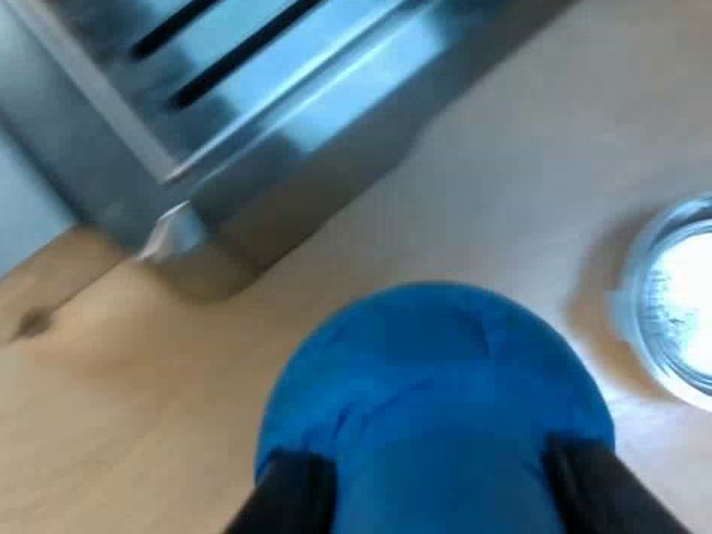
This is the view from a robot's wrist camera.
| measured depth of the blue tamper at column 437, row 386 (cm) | 11 |
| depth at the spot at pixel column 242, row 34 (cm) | 23 |
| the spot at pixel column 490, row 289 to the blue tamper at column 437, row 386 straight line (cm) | 17 |
